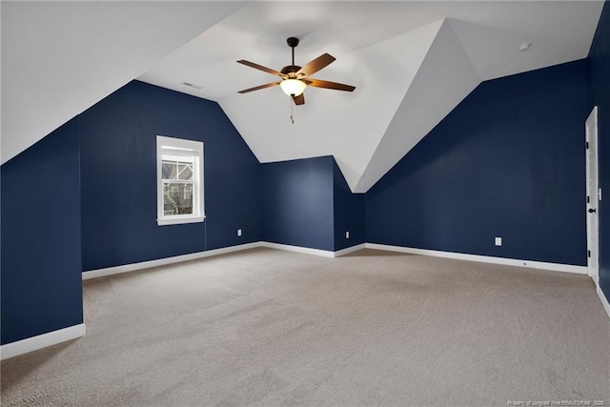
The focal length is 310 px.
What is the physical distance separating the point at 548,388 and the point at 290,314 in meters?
1.97

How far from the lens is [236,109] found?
5.80 metres

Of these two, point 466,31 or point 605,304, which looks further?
point 466,31

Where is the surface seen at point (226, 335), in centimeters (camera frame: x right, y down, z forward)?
(-66, 110, 259)

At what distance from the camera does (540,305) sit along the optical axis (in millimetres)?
3119

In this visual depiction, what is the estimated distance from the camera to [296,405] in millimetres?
1716

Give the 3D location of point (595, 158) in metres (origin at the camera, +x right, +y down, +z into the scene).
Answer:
(3.42, -0.53, 3.65)

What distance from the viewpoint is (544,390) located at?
5.96 ft

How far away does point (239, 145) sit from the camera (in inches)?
252

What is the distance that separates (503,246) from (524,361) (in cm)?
321

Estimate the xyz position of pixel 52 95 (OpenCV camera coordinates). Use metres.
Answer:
(-1.40, -0.60, 1.72)

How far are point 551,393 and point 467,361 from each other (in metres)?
0.46

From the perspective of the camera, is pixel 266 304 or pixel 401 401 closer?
pixel 401 401

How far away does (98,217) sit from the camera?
174 inches

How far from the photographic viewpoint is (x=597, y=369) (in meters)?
2.00

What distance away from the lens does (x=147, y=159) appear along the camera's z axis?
4953 millimetres

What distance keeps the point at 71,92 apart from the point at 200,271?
3342 millimetres

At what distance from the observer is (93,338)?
2.54 m

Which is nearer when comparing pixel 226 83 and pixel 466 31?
pixel 466 31

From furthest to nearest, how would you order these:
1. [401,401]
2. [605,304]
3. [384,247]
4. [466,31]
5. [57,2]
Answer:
[384,247]
[466,31]
[605,304]
[401,401]
[57,2]

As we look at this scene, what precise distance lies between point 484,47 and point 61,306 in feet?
17.3

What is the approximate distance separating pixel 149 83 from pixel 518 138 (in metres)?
5.81

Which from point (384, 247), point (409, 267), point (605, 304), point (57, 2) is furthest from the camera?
point (384, 247)
